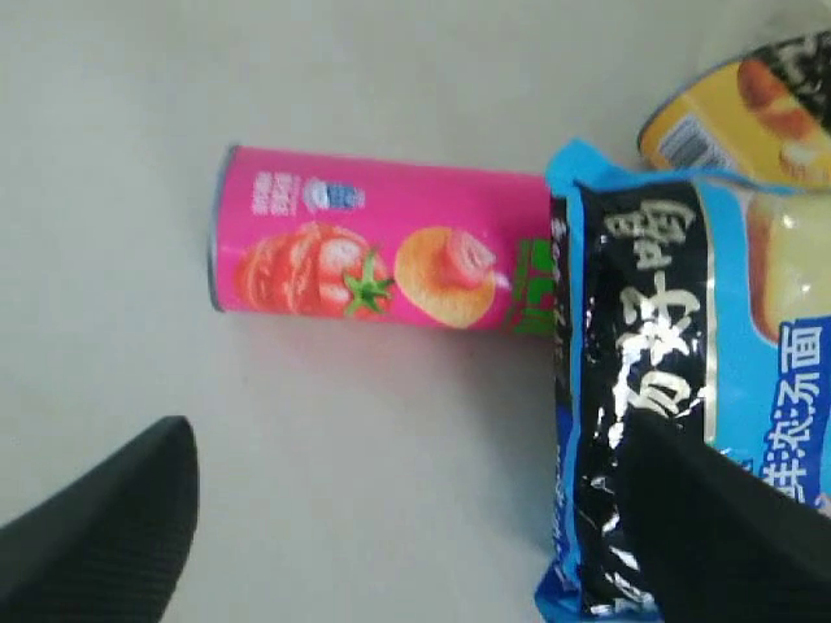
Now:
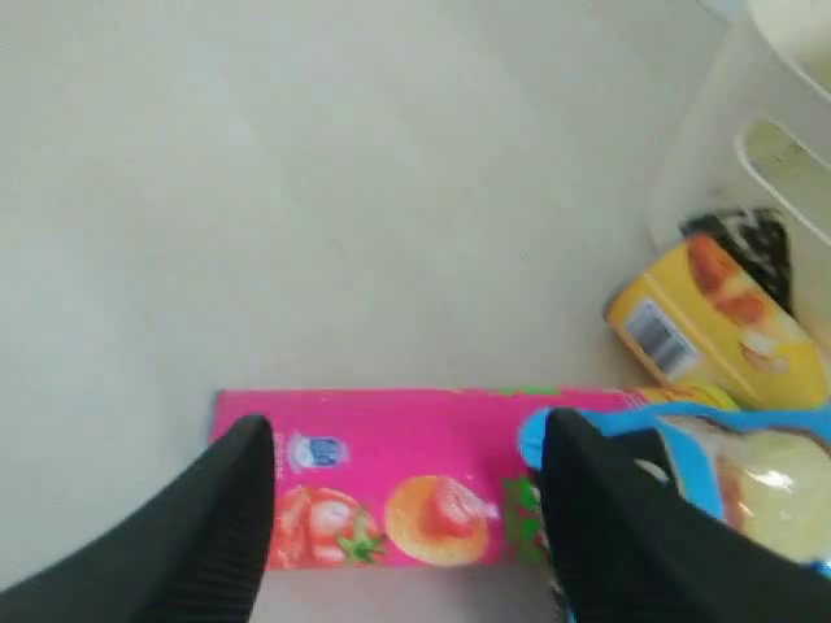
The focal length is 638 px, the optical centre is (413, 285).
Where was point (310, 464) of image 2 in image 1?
[326, 204]
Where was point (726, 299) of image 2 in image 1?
[772, 114]
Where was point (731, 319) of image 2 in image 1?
[774, 132]
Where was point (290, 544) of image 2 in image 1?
[295, 278]
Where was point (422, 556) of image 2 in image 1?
[428, 306]
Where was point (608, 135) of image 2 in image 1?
out of view
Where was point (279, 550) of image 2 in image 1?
[284, 284]
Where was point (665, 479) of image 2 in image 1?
[692, 219]
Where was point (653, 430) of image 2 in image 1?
[687, 181]
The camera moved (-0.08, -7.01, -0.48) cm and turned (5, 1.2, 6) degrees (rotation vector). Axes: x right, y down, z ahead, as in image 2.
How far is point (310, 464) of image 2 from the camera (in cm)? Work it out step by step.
In image 1: (326, 204)
Lens distortion: small
With the camera's turn undone = (326, 204) rotated by (-5, -1.2, -6) degrees = (308, 270)
Shift in y = 270 - 464 = -194 px
Pixels from centre = 270 - 285 = -15 px
Depth = (focal length · move down - pixels from centre · move ahead) / shift = (638 · (-7.01) - (-15) · (-0.48)) / (-194) = (-4472.38 - 7.2) / (-194) = -4479.58 / (-194) = 23.1 cm
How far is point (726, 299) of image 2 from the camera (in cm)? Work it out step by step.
In image 1: (772, 114)
Lens distortion: small
With the camera's turn undone = (772, 114) rotated by (-5, -1.2, -6) degrees = (731, 139)
Shift in y = 139 - 299 = -160 px
Pixels from centre = 139 - 285 = -146 px
Depth = (focal length · move down - pixels from centre · move ahead) / shift = (638 · (-7.01) - (-146) · (-0.48)) / (-160) = (-4472.38 - 70.08) / (-160) = -4542.46 / (-160) = 28.4 cm
